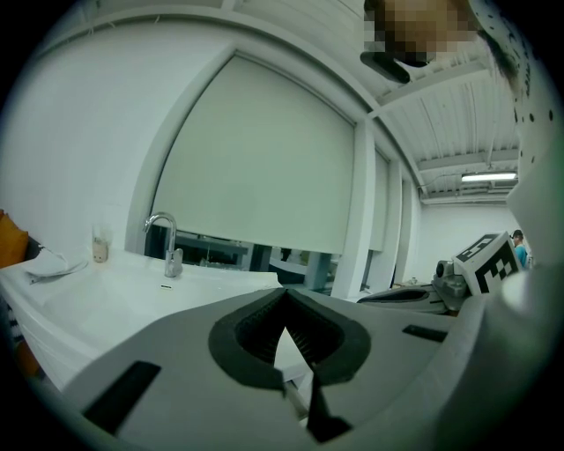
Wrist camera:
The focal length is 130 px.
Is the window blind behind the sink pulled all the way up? No, it's mostly pulled down.
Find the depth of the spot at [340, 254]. 128.8 centimeters
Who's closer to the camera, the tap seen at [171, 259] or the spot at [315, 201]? The tap seen at [171, 259]
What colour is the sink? White.
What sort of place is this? It's an indoor room with white walls, large windows with blinds and a sink.
